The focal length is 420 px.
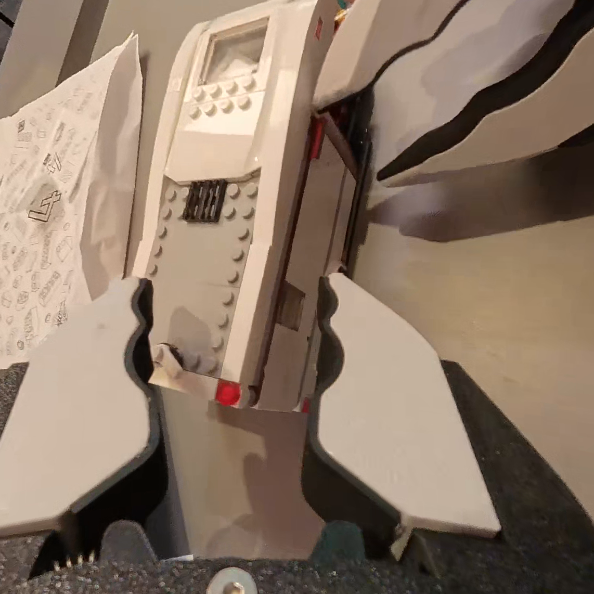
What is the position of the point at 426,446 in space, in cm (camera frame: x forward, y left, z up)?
(7.6, -2.1, -2.6)

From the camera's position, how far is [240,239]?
14.8cm

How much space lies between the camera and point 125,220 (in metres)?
0.278

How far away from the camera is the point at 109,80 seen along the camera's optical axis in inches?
11.56

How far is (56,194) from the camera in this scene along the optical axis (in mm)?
318

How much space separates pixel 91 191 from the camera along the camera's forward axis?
0.264 m

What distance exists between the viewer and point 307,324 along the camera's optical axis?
17.8 centimetres

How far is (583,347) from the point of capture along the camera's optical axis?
0.167 meters

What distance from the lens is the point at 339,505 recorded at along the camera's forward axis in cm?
7.1

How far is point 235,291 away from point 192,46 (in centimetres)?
11.5

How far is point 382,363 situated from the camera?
9.4 centimetres

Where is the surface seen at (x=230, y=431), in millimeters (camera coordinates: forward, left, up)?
(214, 37, -71)

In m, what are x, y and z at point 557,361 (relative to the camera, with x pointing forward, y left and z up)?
(0.169, -0.092, -0.024)
